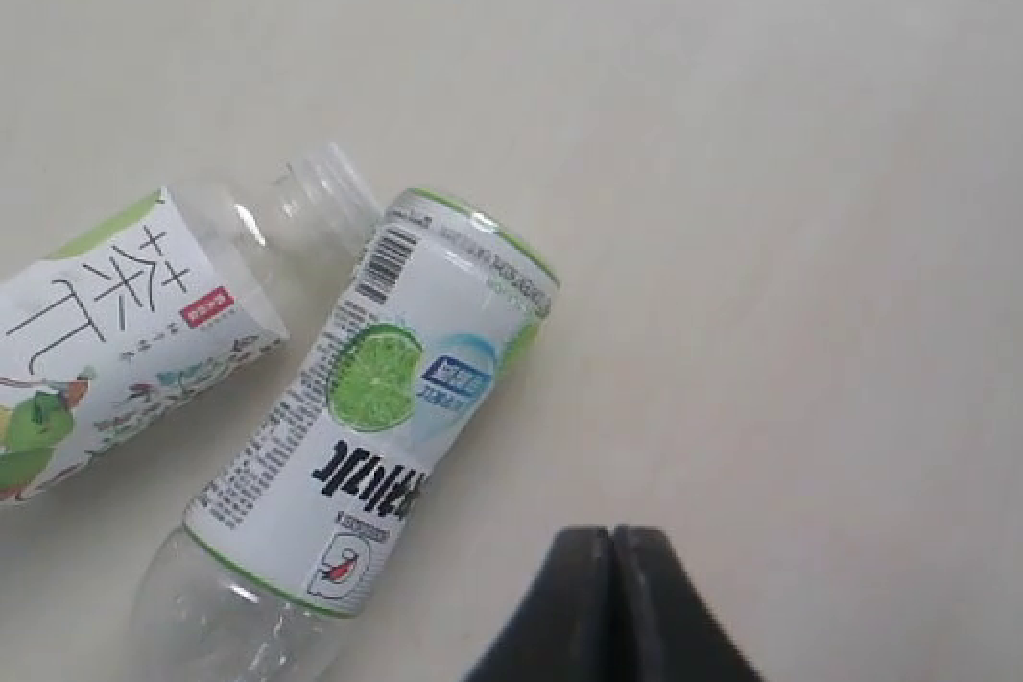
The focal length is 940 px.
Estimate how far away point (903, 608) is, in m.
0.369
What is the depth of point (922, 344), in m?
0.384
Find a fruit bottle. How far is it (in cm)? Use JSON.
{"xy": [116, 331], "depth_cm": 31.2}
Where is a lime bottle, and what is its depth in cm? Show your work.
Pixel: (386, 427)
Endpoints: (225, 467), (383, 566)
Apparent size = sqrt((383 - 225)**2 + (566 - 467)**2) = 186 px
Physical size ~ 6.1 cm
Depth = focal length * physical size / apparent size = 940 * 6.1 / 186 = 30.8 cm
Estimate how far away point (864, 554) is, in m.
0.371
